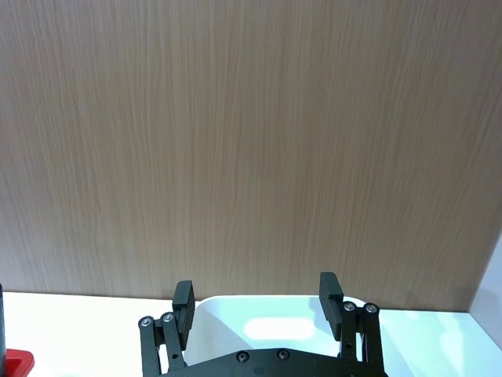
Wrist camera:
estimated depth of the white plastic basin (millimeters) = 330
